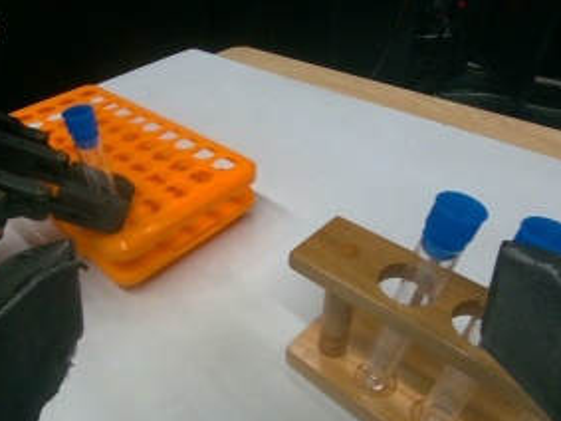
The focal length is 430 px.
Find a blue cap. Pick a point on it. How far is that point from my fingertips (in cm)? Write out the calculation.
Where the fingertips would meet: pixel (270, 266), depth ~ 11.2 cm
Blue cap: pixel (458, 215), depth ~ 13.5 cm
Forward = object depth - fingertip depth = 13.5 - 11.2 = 2.3 cm
Right of the fingertips ~ 6.1 cm
Down from the fingertips ~ -1.4 cm
Distance = sqrt(forward**2 + right**2 + down**2) = sqrt(2.3**2 + 6.1**2 + (-1.4)**2) = 6.7 cm
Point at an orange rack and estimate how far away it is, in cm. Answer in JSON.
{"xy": [193, 179], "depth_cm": 30.3}
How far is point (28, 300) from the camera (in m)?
0.068
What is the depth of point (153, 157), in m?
0.328
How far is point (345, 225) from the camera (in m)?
0.193
